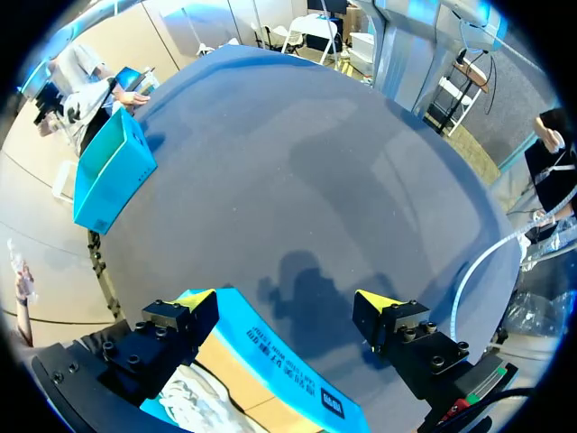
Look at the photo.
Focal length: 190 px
> Estimate the distance that separates point (359, 371) and point (261, 163). In centimeters, please.
46.2
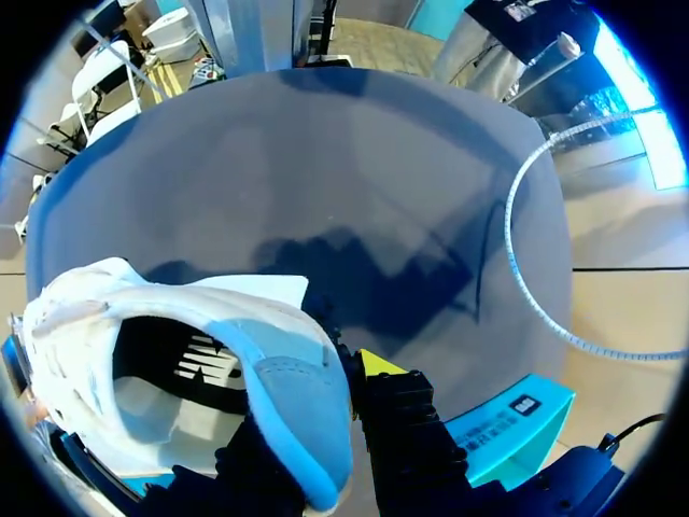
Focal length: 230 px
> Estimate the distance that separates point (418, 98) and point (422, 81). In centimeters, please.
6.1
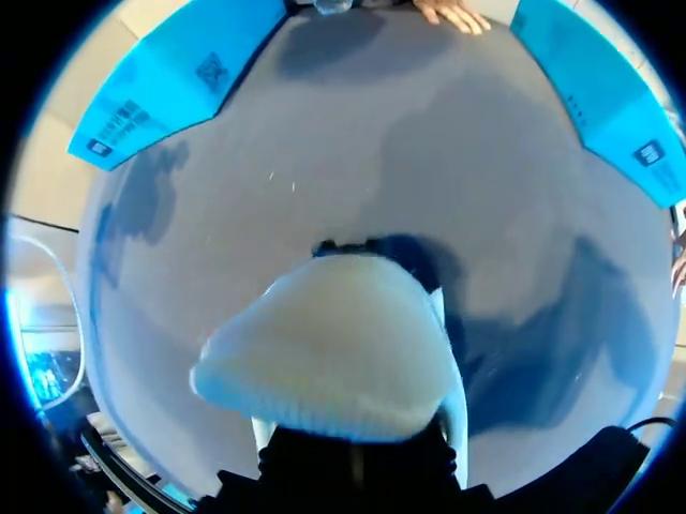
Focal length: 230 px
> Estimate the distance that separates point (449, 338) and point (522, 191). In centimeters, please.
12.4
